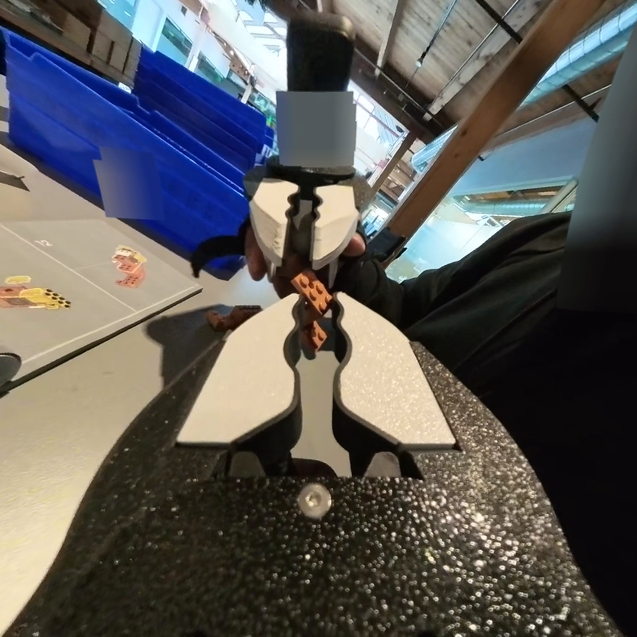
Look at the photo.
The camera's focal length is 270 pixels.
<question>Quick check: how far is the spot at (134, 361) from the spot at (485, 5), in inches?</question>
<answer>157.6 inches</answer>
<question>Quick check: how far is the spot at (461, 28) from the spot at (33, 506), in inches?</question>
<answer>208.7 inches</answer>
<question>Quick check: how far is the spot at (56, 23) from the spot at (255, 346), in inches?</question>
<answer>114.4 inches</answer>
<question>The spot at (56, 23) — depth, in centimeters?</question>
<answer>166.3 centimeters</answer>
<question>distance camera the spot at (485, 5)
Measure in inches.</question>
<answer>95.7 inches</answer>
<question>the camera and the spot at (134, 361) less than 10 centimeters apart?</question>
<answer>no</answer>
